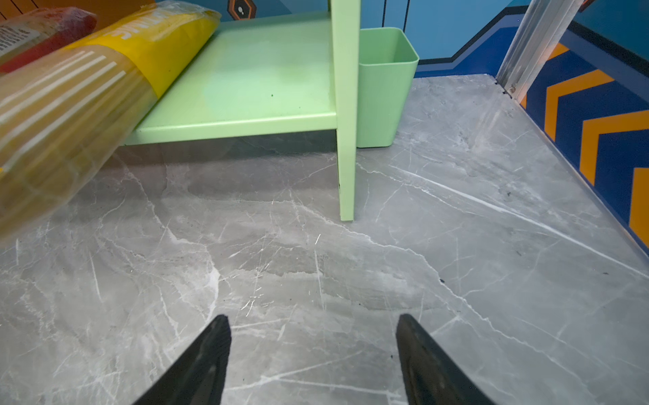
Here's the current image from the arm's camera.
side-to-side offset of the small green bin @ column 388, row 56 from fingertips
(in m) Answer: right: 0.095 meters
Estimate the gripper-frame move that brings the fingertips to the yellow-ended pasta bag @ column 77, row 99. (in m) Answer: left: 0.124 meters, up: 0.076 meters, forward: 0.069 meters
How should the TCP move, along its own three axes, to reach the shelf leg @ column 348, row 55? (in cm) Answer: right: 1.8 centimeters, up: 9.5 centimeters, forward: 7.0 centimeters
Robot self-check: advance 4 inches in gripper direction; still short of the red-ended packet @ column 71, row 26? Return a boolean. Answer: true
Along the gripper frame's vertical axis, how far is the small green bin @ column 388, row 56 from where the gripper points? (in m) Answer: up: 0.105 meters
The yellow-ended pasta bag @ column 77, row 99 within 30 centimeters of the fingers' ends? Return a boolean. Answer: true
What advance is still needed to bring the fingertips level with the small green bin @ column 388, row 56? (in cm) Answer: ~26.3 centimeters
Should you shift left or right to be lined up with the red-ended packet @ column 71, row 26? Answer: left
